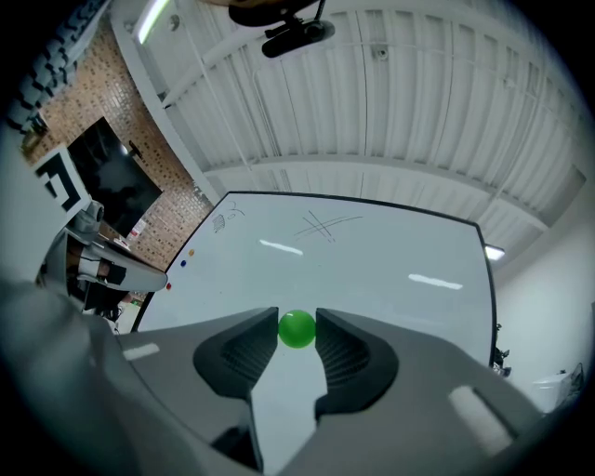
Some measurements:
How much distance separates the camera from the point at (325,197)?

551 mm

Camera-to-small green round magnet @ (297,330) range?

101 mm

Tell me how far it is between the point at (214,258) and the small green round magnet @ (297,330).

501 mm

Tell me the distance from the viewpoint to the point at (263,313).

91 mm

